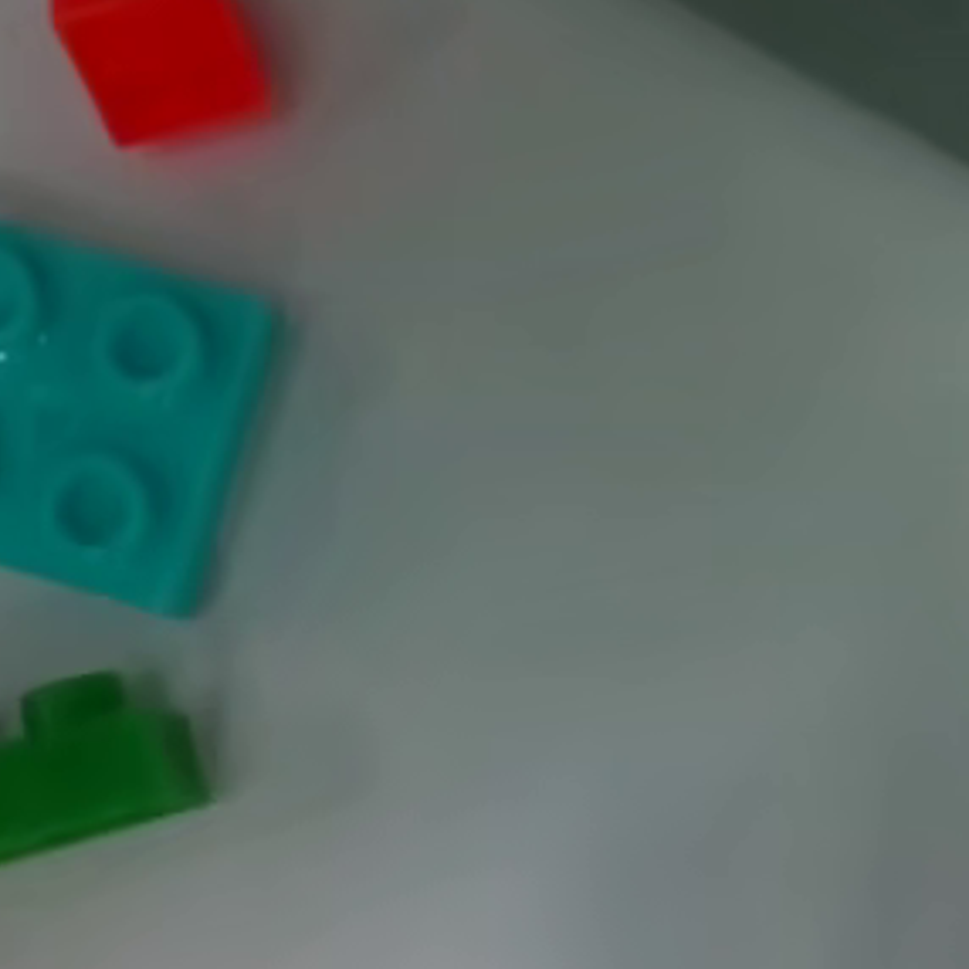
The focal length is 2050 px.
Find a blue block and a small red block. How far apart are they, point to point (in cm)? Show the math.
Blue block: pixel (76, 387), depth ≈ 19.1 cm
Small red block: pixel (150, 25), depth ≈ 19.3 cm
Offset across the image ≈ 3.5 cm
Depth offset = 19.3 - 19.1 = 0.2 cm
Total distance = sqrt(offset across the image^2 + depth offset^2) = sqrt(3.5^2 + 0.2^2) = 3.5 cm
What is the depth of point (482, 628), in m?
0.198
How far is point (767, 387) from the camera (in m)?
0.200
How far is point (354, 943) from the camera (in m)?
0.195
